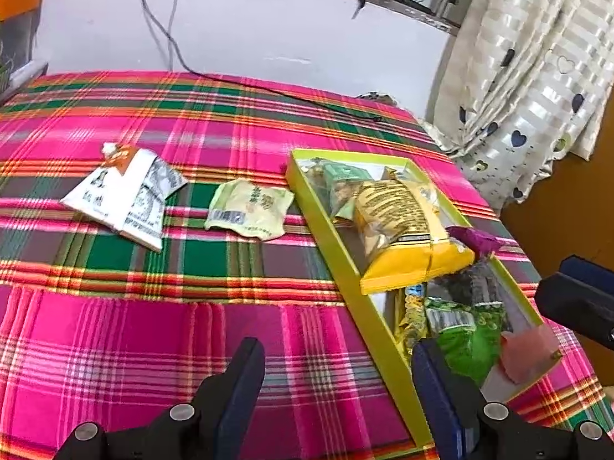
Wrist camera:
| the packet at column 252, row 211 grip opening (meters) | 0.063 |
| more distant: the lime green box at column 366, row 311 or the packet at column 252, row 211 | packet |
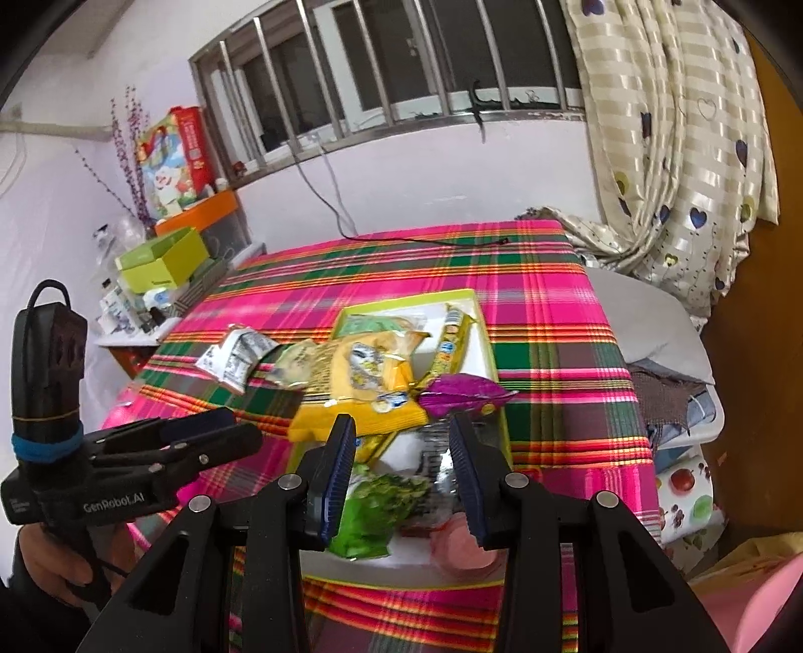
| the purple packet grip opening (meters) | 0.027 |
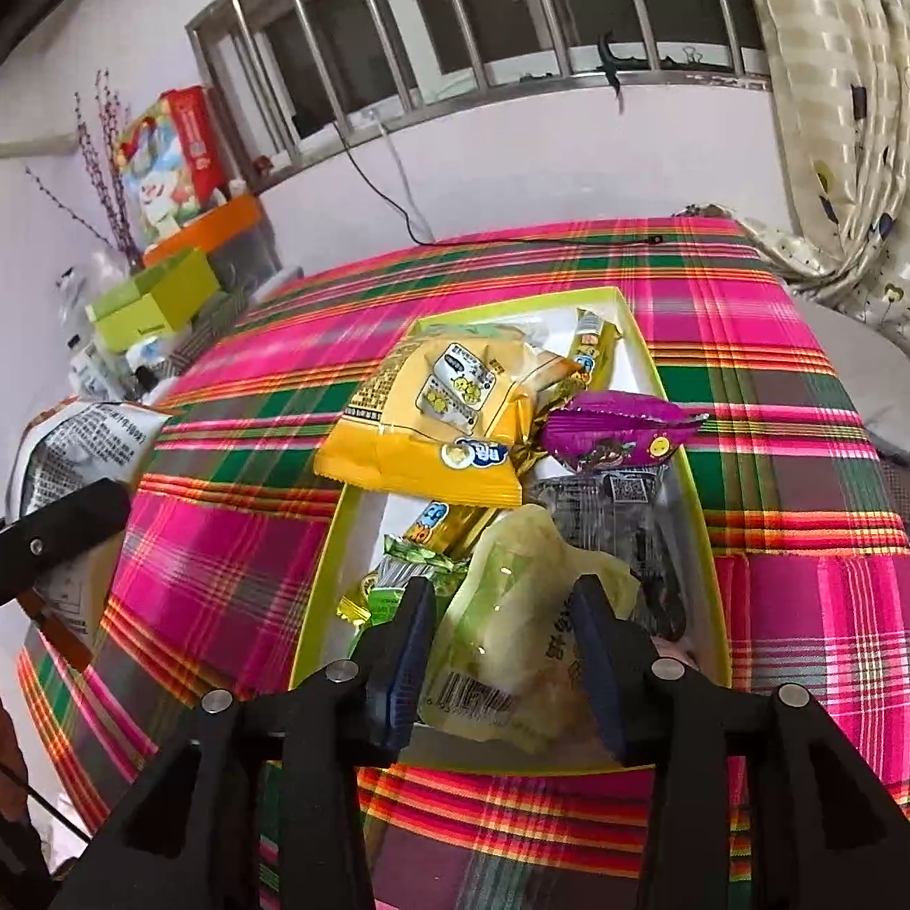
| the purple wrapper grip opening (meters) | 0.030 |
